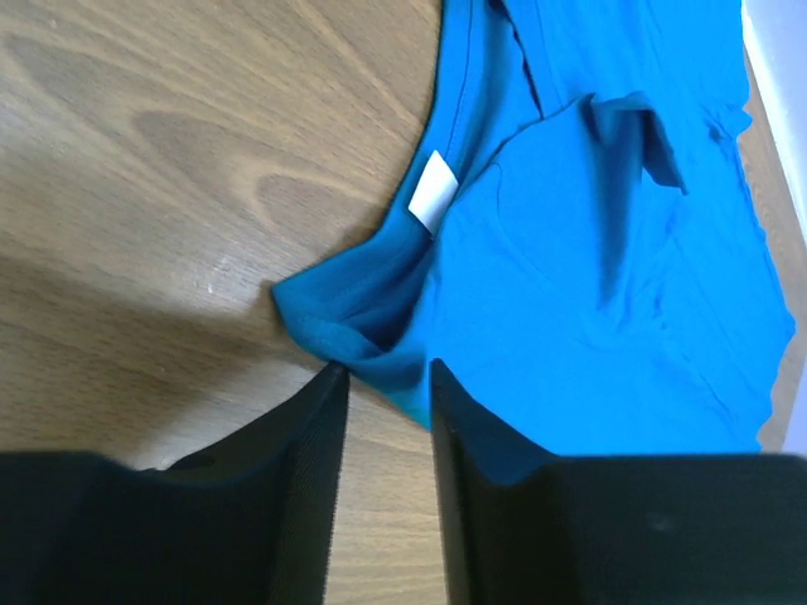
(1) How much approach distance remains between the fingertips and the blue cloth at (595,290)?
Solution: I'd say 9.7 cm.
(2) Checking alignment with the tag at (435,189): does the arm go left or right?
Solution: Going by the photo, right.
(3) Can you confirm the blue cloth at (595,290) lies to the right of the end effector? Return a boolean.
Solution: True
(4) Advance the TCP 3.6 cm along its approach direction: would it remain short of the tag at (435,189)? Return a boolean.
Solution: True
